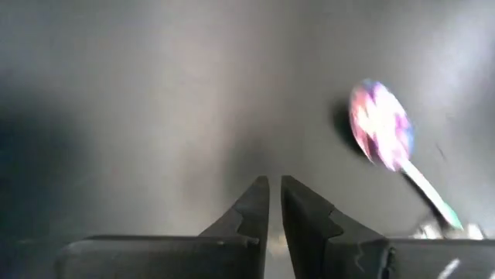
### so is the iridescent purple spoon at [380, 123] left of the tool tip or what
no

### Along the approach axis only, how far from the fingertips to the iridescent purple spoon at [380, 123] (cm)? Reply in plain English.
The approach depth from the fingertips to the iridescent purple spoon at [380, 123] is about 7 centimeters.

